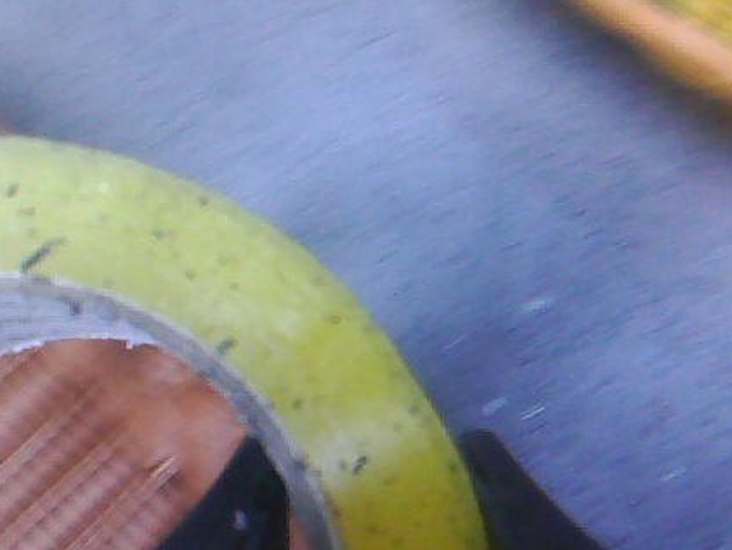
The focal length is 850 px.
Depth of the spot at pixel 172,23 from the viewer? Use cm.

34.2 cm.

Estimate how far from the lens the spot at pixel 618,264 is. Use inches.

11.0 in.

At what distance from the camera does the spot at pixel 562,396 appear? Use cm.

26.6 cm.

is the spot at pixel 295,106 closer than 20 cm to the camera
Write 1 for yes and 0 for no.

0

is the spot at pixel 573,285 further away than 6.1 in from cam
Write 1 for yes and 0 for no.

1

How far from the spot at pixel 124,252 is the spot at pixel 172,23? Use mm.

279 mm.

